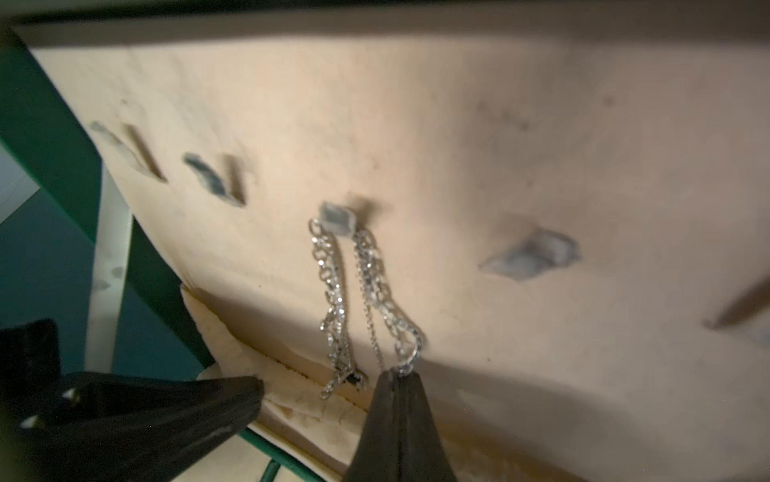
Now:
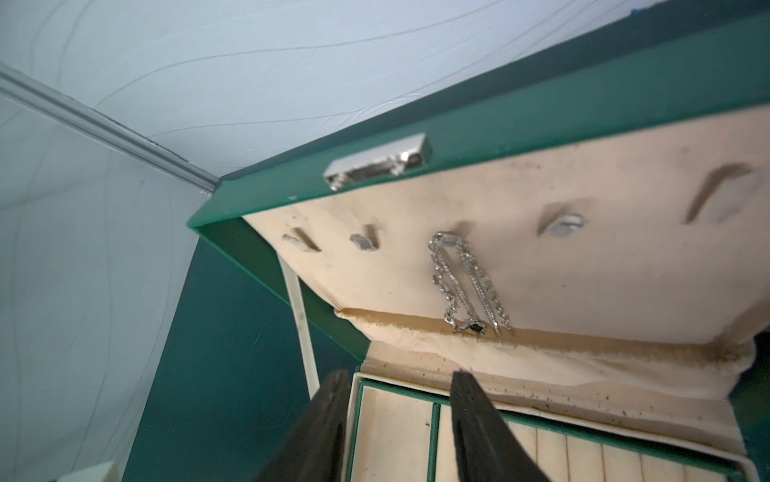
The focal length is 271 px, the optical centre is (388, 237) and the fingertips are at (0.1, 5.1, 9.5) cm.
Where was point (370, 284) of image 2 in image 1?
[234, 264]
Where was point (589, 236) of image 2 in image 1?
[566, 288]
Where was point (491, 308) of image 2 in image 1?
[382, 357]
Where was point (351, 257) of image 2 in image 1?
[208, 208]
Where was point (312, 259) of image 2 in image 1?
[156, 194]
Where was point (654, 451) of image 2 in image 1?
out of view
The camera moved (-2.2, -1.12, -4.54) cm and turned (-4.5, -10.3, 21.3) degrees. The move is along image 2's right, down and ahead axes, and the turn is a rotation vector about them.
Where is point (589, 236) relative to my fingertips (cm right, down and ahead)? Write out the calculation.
Same point in image 1: (566, 288)
Lens distortion: small
Without the rotation = (566, 288) rotated by (4.5, 10.3, -21.3) degrees = (648, 185)
Parallax in x = 648 - 589 = 59 px
Pixels from centre = 648 - 388 = 260 px
Depth = (focal length × move right - pixels from centre × move ahead) / parallax = (271 × (-2.2) - 260 × (-4.54)) / 59 = (-596.2 - (-1180.4)) / 59 = 584.2 / 59 = 9.9 cm
Right of the camera = (x - centre x) × depth / focal length = (589 - 388) × 9.9 / 271 = 7.3 cm
Down from the camera = (y - centre y) × depth / focal length = (236 - 237) × 9.9 / 271 = 0.0 cm
Offset = (right, down, depth) - fingertips = (7.3, 0.0, 9.9) - (0.1, 5.1, 9.5) = (7.2, -5.1, 0.4) cm
Would the fingertips close on that exact spot? no
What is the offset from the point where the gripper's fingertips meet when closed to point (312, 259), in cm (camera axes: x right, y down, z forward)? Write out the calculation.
Same point in image 1: (156, 194)
Lens distortion: small
Without the rotation = (156, 194) rotated by (4.5, 10.3, -21.3) degrees = (225, 248)
Parallax in x = 225 - 312 = -87 px
Pixels from centre = 225 - 388 = -163 px
Depth = (focal length × move right - pixels from centre × move ahead) / parallax = (271 × (-2.2) - (-163) × (-4.54)) / (-87) = (-596.2 - 740.02) / (-87) = -1336.22 / (-87) = 15.4 cm
Right of the camera = (x - centre x) × depth / focal length = (312 - 388) × 15.4 / 271 = -4.3 cm
Down from the camera = (y - centre y) × depth / focal length = (259 - 237) × 15.4 / 271 = 1.3 cm
Offset = (right, down, depth) - fingertips = (-4.3, 1.3, 15.4) - (0.1, 5.1, 9.5) = (-4.4, -3.8, 5.9) cm
Would the fingertips close on that exact spot? no
